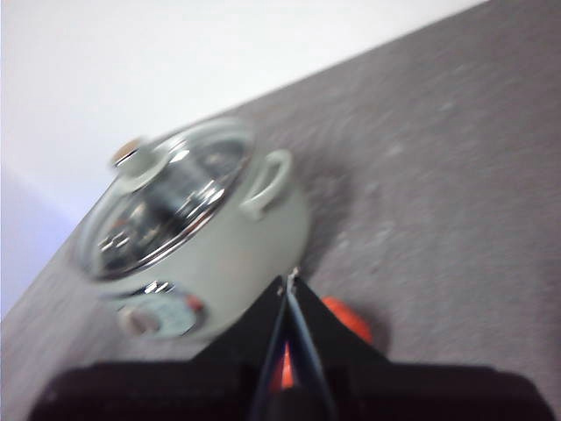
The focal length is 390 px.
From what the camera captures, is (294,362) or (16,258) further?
(16,258)

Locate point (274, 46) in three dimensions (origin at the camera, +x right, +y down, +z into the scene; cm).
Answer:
(-2.6, -32.7, 79.4)

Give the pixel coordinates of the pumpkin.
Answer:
(345,321)

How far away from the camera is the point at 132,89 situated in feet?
3.14

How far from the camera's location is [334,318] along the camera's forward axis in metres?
0.10

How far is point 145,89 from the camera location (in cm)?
95.0

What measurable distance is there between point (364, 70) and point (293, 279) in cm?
63.6

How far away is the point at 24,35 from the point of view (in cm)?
88.8

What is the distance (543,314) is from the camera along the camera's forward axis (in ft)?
0.91

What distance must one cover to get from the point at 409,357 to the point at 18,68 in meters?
1.09

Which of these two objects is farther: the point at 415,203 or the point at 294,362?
the point at 415,203

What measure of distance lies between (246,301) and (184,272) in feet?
0.23

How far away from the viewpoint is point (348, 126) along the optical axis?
59.4 cm

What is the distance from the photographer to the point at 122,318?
0.37 m

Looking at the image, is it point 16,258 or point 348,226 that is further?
point 16,258

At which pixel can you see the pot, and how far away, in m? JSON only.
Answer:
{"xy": [220, 255], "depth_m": 0.353}

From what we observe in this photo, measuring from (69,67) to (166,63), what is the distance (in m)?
0.25

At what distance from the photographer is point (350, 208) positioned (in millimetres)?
464

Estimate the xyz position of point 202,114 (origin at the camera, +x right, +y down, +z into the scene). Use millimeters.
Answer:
(-212, -235, 979)
